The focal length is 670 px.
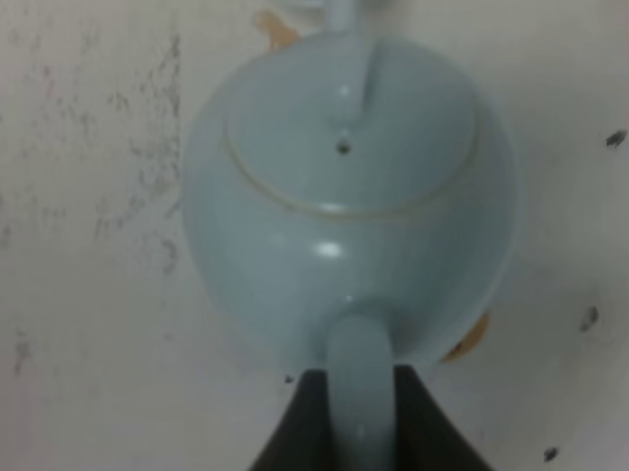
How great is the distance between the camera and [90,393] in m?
0.261

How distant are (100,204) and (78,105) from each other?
3.5 cm

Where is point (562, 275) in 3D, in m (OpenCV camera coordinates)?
(0.112, 0.018, 0.308)

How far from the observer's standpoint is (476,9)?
256mm

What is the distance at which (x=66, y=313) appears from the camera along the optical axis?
0.818ft

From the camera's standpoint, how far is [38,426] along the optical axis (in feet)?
0.853

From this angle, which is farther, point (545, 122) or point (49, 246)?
point (545, 122)

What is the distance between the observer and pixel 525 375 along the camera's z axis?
320mm

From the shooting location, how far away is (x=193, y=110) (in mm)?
239

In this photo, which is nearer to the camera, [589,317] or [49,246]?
[49,246]

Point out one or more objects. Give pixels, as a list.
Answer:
- lid [352,145]

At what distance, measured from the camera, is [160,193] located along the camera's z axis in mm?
245

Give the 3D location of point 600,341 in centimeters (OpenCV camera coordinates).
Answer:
(13.8, 5.1, 32.7)

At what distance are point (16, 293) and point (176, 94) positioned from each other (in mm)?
90

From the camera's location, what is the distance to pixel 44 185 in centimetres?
23.4

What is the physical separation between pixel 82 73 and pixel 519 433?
25.3 centimetres

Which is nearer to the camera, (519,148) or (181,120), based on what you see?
(181,120)

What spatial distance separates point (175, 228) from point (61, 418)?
0.085 meters
